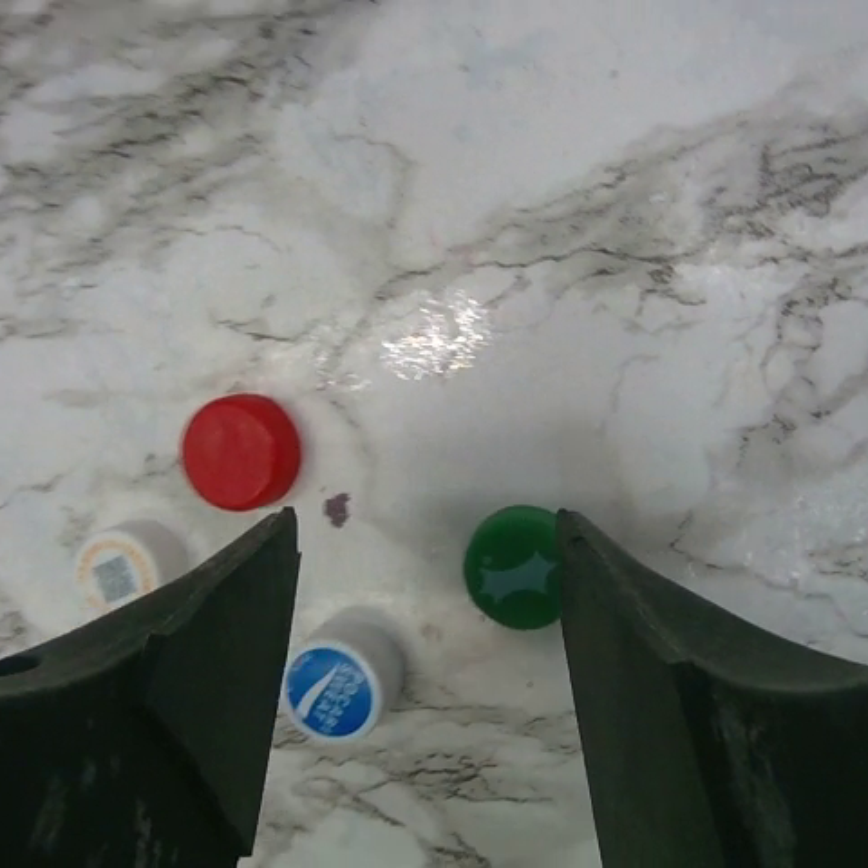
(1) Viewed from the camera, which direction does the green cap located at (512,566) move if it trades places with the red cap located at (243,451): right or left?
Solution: left
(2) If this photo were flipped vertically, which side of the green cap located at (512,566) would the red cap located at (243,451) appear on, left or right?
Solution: left
